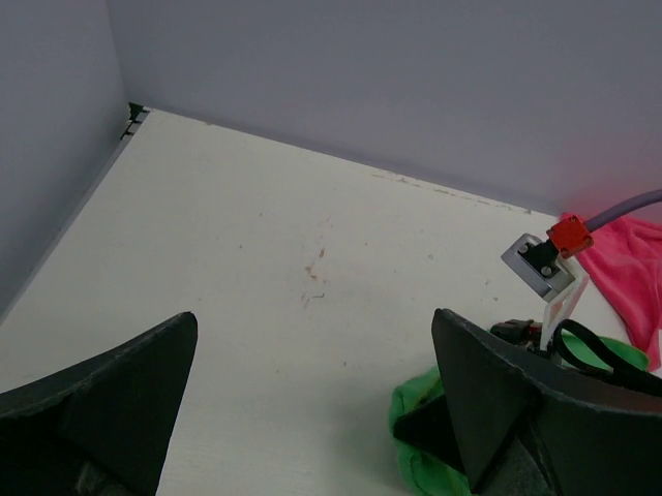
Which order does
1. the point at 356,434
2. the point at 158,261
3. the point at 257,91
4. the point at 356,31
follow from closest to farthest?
the point at 356,434
the point at 158,261
the point at 356,31
the point at 257,91

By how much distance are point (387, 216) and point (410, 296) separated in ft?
0.45

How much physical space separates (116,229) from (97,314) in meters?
0.12

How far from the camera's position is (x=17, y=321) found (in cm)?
40.8

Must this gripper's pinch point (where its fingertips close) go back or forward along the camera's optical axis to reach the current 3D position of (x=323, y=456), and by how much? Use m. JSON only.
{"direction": "forward", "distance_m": 0.253}

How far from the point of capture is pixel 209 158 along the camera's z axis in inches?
23.65

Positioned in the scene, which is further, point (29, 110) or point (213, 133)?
point (213, 133)

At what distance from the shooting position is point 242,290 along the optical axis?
486 millimetres

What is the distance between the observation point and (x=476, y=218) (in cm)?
65.8

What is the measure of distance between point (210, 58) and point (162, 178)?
0.18 meters

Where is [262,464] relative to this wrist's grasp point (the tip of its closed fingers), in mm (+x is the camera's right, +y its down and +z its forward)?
(-64, 180, 236)

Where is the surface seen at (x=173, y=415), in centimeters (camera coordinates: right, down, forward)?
(-5.1, 5.1, 12.5)

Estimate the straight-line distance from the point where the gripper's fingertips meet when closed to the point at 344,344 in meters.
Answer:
0.34

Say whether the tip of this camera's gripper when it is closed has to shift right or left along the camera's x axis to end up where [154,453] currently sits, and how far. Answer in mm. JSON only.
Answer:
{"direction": "left", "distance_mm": 43}

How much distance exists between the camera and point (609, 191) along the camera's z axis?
26.76 inches

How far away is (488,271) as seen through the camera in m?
0.60

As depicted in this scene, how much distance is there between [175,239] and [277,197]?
0.507ft

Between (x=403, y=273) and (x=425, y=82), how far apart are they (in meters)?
0.27

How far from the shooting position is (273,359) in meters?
0.45

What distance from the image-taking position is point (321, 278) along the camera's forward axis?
0.52 meters

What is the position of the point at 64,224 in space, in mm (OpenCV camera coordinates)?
(-341, -33, 498)

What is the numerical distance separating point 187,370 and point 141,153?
1.726 feet

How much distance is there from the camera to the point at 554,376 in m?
0.09

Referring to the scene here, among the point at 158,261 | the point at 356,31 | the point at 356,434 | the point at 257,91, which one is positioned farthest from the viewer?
the point at 257,91

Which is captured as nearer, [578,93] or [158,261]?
[158,261]

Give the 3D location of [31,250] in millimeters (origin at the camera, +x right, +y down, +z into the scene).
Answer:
(-360, -1, 468)
